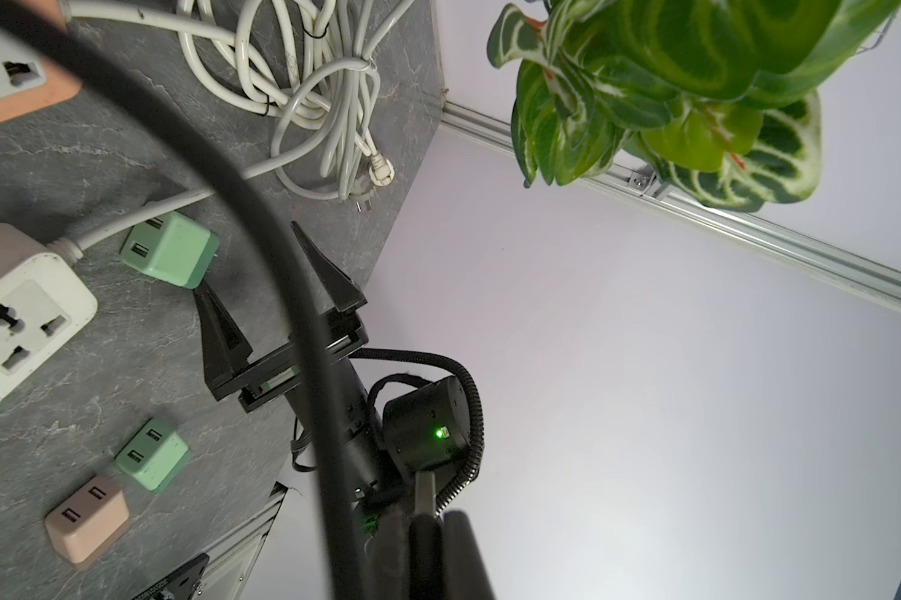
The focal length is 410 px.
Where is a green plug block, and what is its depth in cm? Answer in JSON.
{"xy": [171, 247], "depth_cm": 25.2}
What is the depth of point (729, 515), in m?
0.658
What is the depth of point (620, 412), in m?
0.696
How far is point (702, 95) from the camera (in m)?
0.105
